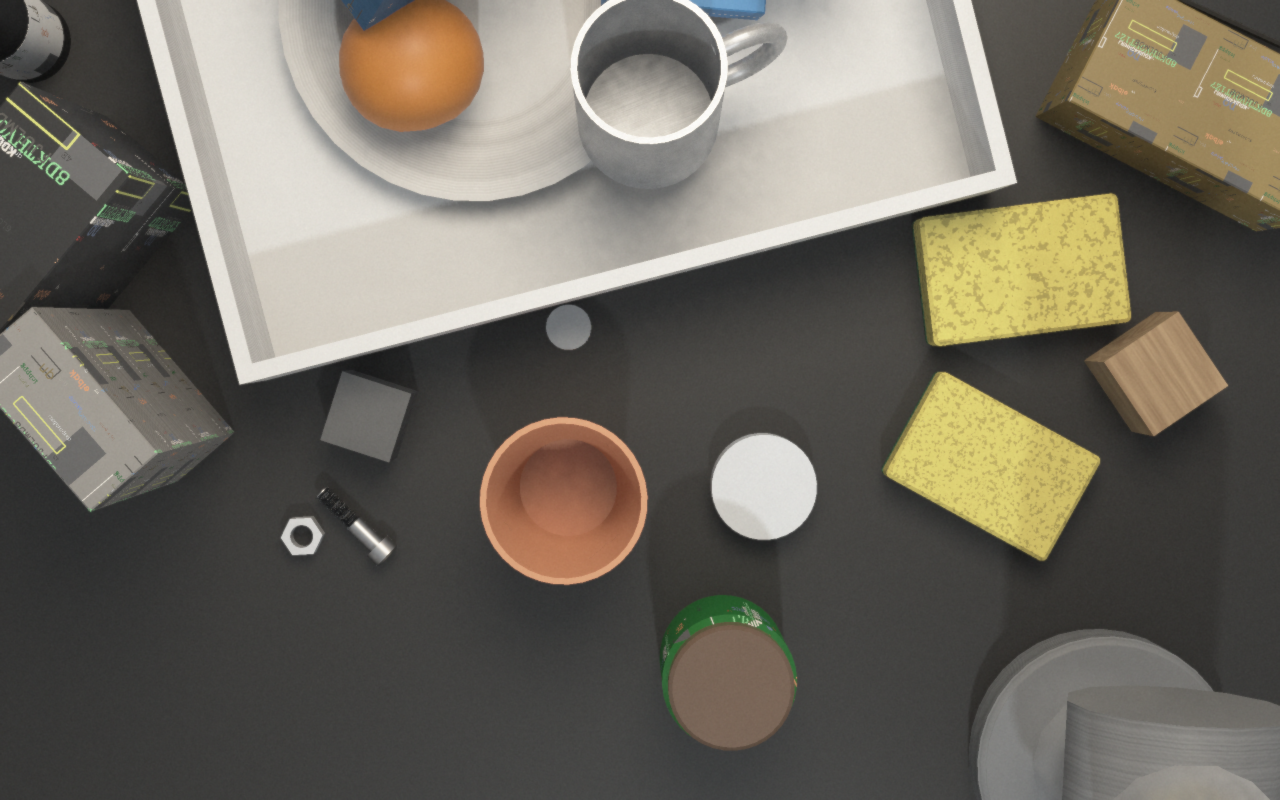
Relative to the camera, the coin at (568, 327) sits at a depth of 109.3 cm.
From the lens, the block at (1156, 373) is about 105.2 cm away.
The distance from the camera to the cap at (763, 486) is 107.9 cm.
